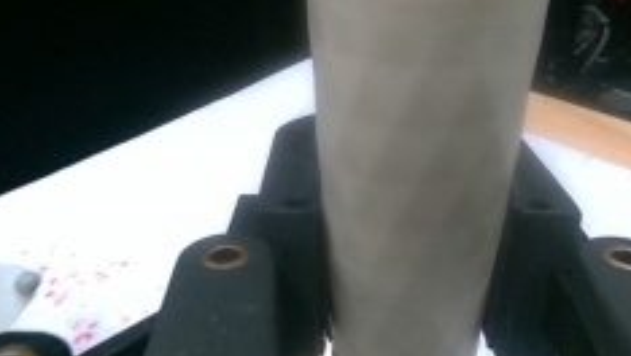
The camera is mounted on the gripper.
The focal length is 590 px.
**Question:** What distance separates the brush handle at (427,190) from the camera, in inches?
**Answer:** 2.6

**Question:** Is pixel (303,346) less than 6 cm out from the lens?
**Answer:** nope

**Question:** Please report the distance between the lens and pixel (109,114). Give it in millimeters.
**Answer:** 995

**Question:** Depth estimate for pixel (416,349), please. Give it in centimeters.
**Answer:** 8.0

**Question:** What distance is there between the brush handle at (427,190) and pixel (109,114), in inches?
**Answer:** 39.4

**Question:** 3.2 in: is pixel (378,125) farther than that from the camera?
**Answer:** nope

